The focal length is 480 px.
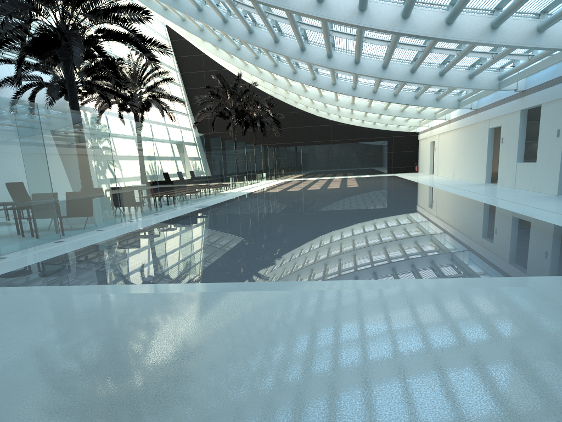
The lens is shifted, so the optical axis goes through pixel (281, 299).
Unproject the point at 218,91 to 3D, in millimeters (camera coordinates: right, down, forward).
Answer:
(-3840, -12737, 29241)

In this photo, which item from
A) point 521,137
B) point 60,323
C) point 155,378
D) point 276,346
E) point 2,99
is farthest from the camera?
point 521,137

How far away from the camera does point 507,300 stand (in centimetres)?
425

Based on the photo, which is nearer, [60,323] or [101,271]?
[60,323]

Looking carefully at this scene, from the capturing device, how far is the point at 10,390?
2.97 meters

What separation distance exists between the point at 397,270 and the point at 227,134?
39.0 m

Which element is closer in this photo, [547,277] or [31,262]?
[547,277]

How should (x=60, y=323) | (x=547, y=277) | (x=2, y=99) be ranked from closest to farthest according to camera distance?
(x=60, y=323)
(x=547, y=277)
(x=2, y=99)

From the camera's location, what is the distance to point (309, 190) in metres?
23.7

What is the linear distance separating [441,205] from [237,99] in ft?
70.8

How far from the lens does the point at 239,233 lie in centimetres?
971

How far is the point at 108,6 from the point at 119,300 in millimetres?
10486

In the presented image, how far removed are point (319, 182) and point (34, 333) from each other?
29464 millimetres

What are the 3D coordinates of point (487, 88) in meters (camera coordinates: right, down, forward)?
(6.94, -7.09, 16.07)

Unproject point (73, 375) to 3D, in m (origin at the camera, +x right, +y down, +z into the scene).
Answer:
(-1.36, 0.50, 3.15)

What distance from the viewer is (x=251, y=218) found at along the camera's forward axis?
12430mm

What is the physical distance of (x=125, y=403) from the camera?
8.95ft

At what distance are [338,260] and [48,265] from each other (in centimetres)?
443

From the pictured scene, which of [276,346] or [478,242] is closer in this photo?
[276,346]

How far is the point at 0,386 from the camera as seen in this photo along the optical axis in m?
3.04

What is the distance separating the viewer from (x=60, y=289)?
5.69m

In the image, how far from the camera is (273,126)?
41.0 m

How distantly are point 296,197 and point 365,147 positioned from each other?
22631 mm
